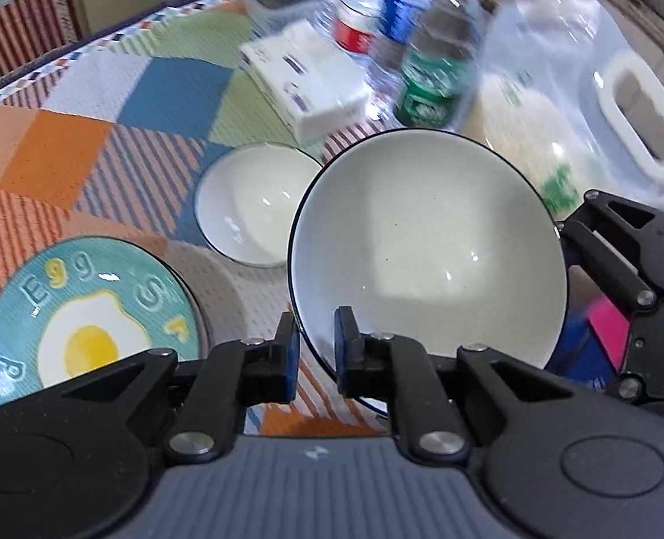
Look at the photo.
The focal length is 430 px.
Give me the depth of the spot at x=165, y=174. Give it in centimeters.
approximately 40.6 centimeters
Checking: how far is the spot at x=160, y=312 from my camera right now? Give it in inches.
approximately 12.8 inches
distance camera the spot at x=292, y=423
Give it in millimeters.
approximately 331 millimeters
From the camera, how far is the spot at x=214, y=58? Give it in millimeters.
approximately 477 millimeters
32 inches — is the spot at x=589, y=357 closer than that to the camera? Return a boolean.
true
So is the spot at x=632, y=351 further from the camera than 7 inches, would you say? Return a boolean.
false
